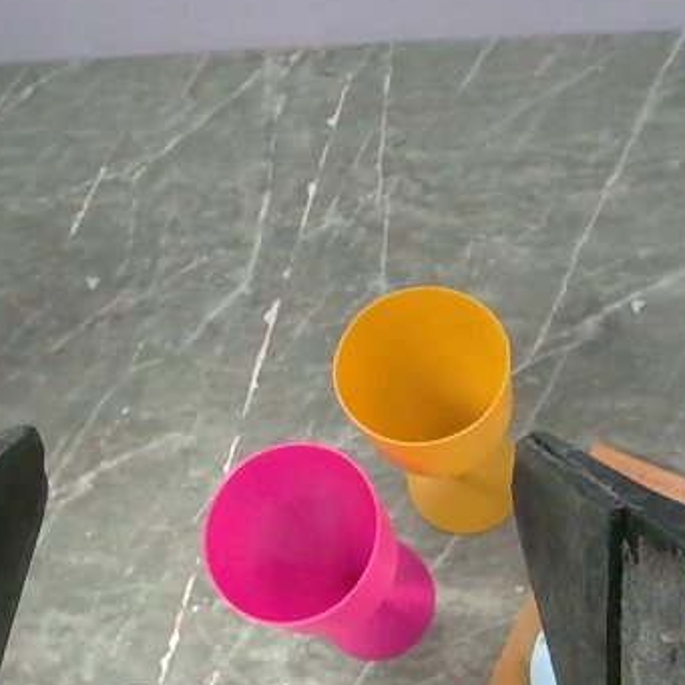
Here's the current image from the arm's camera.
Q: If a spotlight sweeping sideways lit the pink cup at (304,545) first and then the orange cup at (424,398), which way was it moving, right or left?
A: right
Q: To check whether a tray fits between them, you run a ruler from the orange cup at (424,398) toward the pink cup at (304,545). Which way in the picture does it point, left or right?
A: left
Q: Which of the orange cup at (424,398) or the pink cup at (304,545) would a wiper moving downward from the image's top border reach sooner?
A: the orange cup
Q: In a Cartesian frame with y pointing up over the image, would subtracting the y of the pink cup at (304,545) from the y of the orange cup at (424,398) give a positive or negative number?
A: positive
